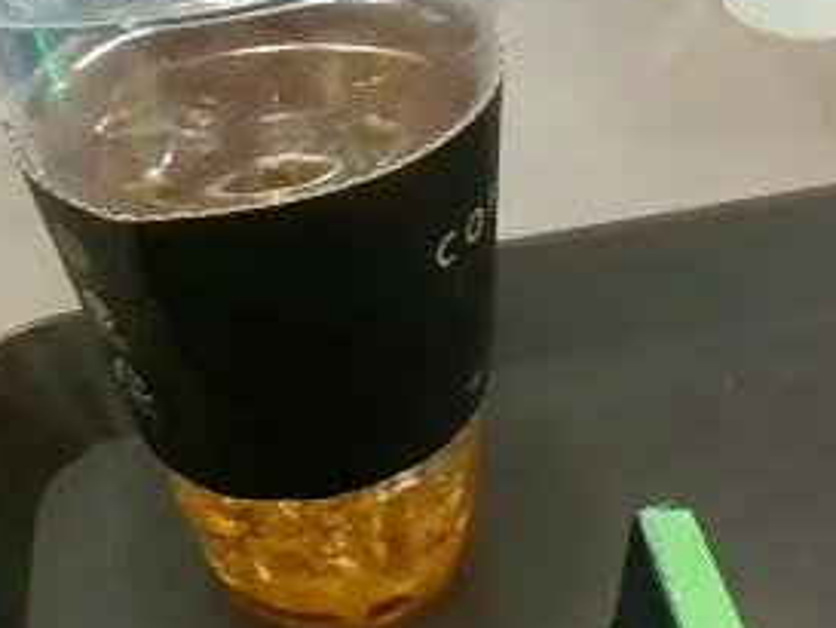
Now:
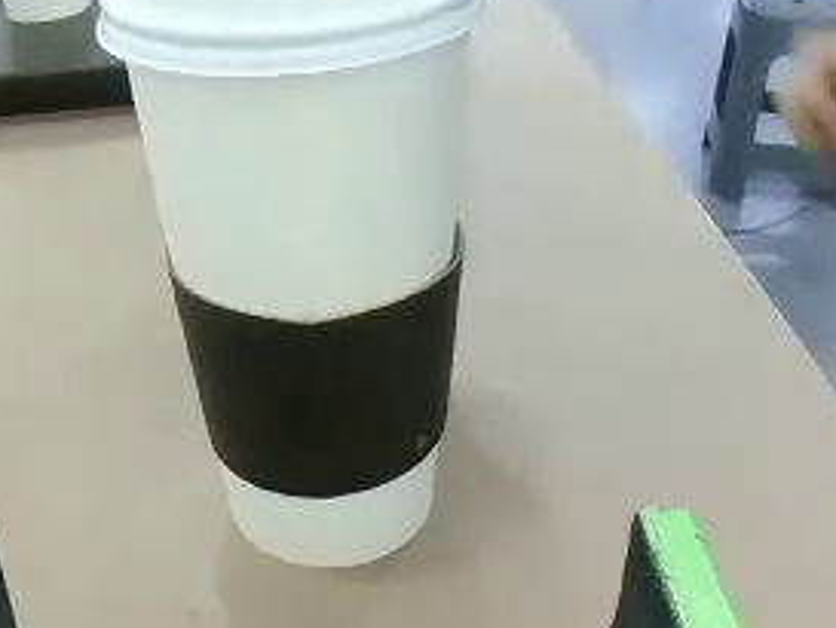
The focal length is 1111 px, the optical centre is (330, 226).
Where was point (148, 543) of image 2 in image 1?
[687, 36]
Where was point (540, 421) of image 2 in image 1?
out of view
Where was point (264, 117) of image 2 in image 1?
out of view
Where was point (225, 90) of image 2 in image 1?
out of view
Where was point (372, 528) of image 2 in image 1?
out of view
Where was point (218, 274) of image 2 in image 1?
out of view
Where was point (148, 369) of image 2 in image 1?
out of view
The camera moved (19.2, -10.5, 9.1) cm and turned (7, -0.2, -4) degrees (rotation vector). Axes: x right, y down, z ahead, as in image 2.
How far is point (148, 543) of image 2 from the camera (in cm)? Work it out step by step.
Match in image 1: (687, 36)
Lens distortion: too large to triangulate
Depth by eye ≈ 31.2 cm
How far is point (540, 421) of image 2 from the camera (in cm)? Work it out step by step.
Match in image 1: out of view, so can't triangulate
Depth by eye ≈ 35.1 cm
